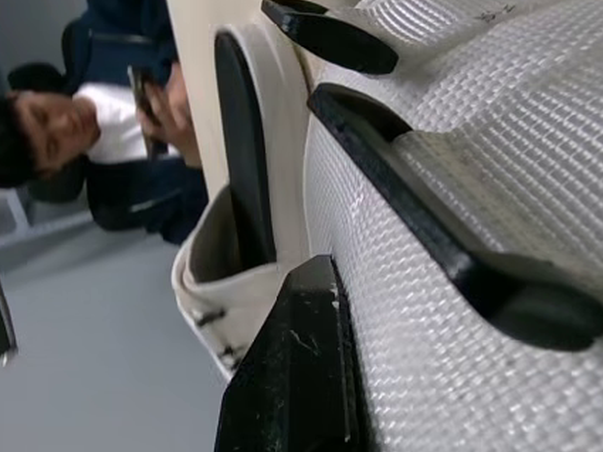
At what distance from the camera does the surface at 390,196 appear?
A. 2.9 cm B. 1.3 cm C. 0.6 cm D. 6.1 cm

D

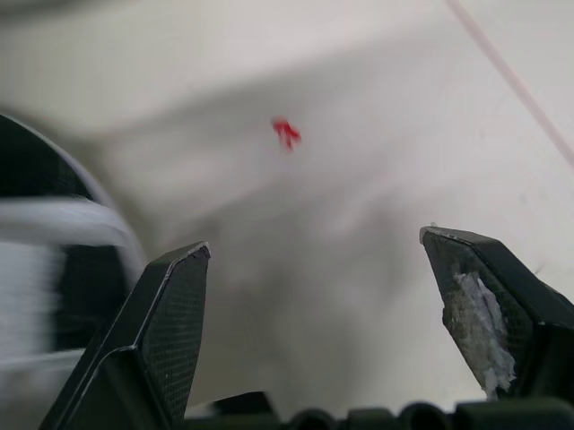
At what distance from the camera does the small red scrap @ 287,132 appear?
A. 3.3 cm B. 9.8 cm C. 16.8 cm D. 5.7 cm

C

